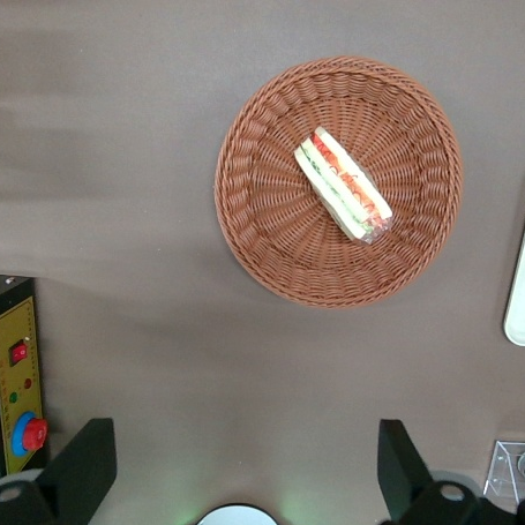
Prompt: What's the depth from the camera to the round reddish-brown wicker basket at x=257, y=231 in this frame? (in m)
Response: ~0.580 metres

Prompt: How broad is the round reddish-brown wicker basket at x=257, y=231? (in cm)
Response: ~29.3 centimetres

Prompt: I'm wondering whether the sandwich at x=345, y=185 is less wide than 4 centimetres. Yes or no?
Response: no

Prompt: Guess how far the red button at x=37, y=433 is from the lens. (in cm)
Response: ~59.9 centimetres

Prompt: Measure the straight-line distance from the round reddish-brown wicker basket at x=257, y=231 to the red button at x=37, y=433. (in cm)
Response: ~40.2 centimetres

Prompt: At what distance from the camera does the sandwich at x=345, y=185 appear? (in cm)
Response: ~49.0 centimetres

